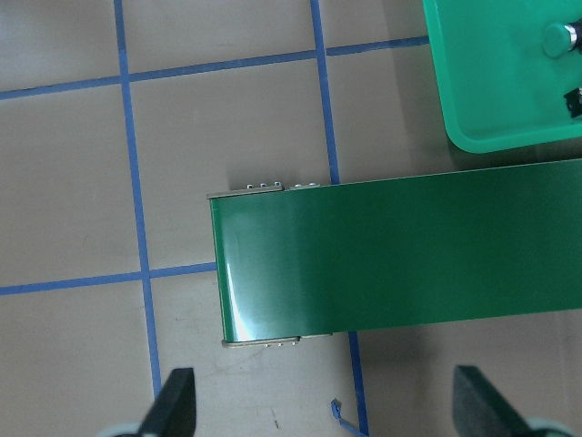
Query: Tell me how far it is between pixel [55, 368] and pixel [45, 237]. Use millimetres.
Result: Roughly 161 millimetres in a straight line.
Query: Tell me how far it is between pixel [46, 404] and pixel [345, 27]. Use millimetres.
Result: Roughly 584 millimetres in a straight line.
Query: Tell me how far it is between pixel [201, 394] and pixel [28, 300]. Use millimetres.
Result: Roughly 242 millimetres in a straight line.
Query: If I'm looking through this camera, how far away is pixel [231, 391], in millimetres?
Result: Approximately 503 millimetres.
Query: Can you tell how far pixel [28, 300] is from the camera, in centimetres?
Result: Approximately 51.5 centimetres.
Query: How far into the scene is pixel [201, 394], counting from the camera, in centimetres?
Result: Somewhere near 50.4 centimetres.
